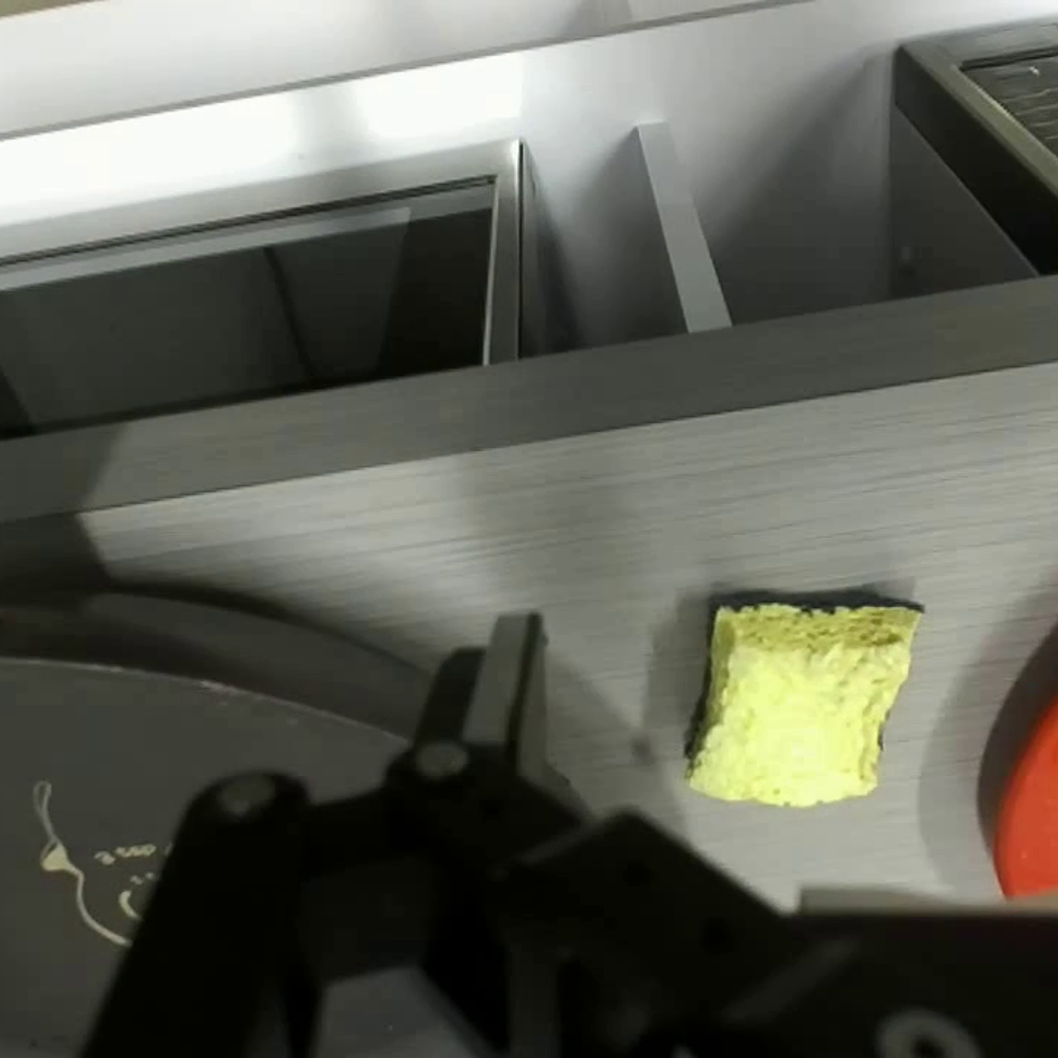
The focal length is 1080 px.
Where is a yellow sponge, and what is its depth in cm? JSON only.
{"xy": [804, 711], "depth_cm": 28.1}
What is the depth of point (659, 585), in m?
0.274
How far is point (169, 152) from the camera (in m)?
0.620
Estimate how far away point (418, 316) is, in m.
0.456
